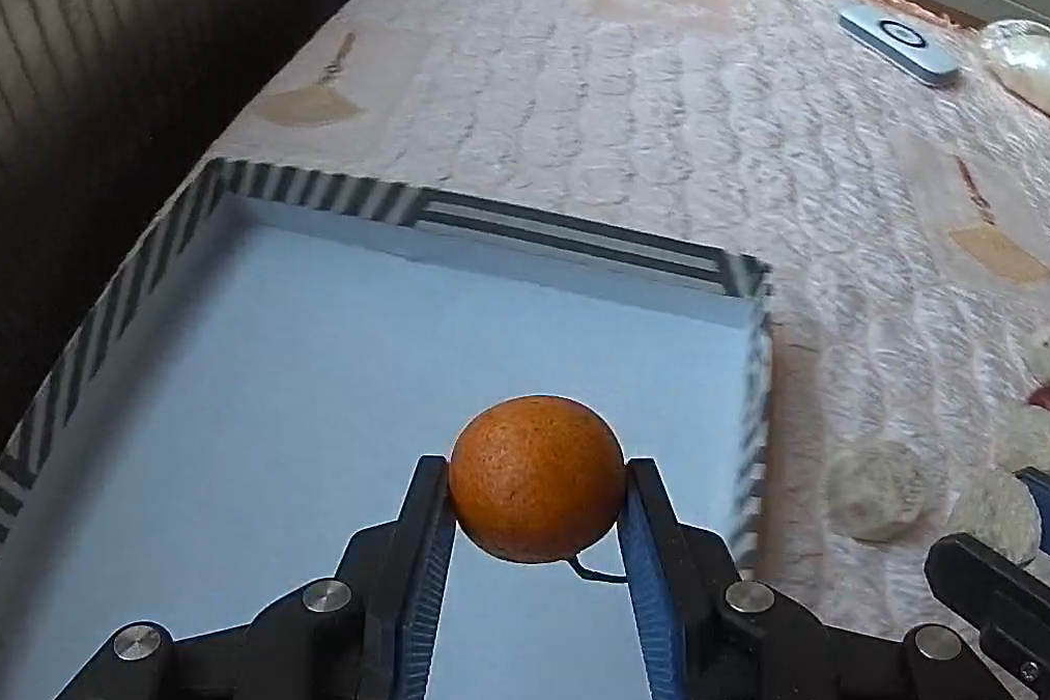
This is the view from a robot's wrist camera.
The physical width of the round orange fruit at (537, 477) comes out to 31 millimetres.
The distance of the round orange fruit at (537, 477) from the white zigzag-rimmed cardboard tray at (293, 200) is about 190 millimetres.
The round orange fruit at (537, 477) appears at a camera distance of 102 millimetres.
